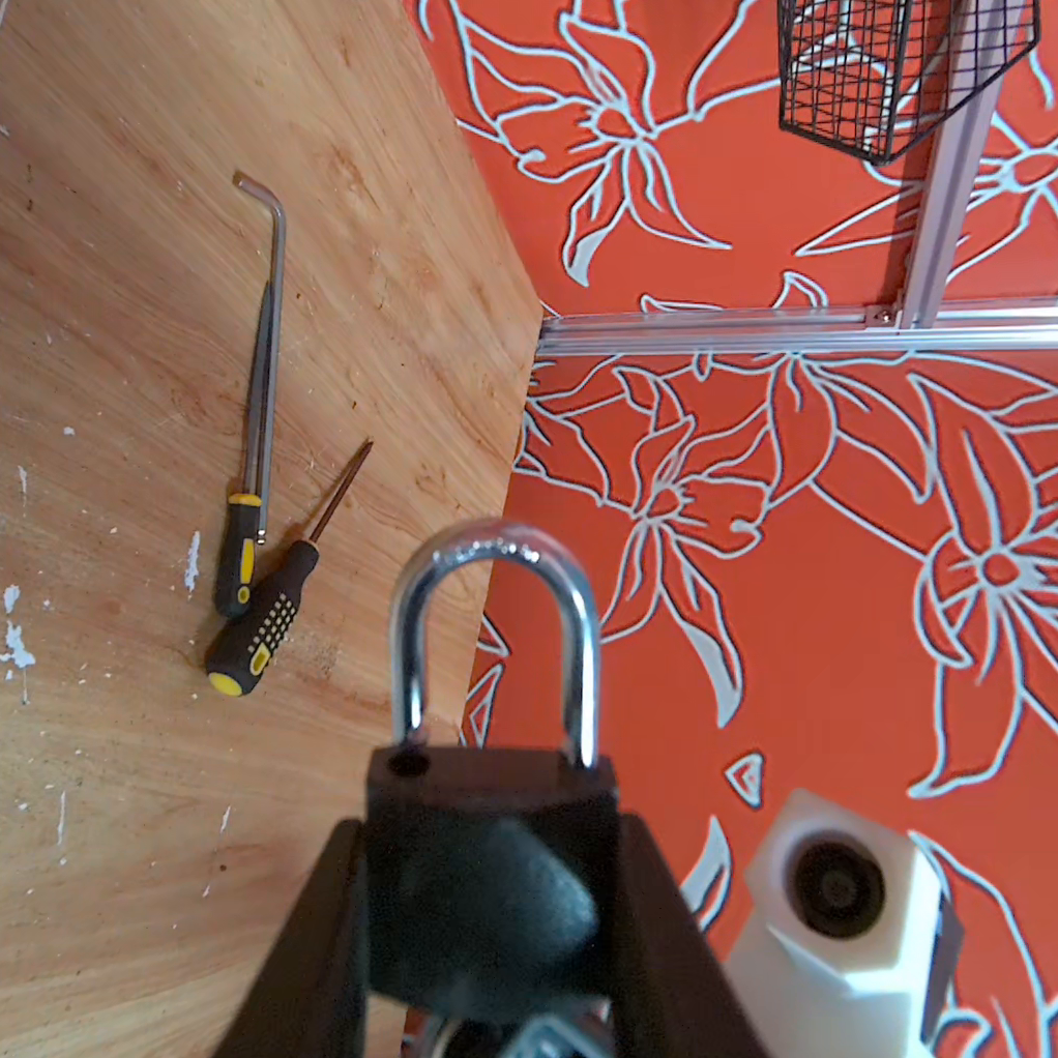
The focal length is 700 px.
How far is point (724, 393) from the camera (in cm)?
78.7
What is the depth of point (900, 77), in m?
0.506
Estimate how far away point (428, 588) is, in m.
0.085
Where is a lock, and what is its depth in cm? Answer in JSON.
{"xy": [490, 835], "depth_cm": 8.3}
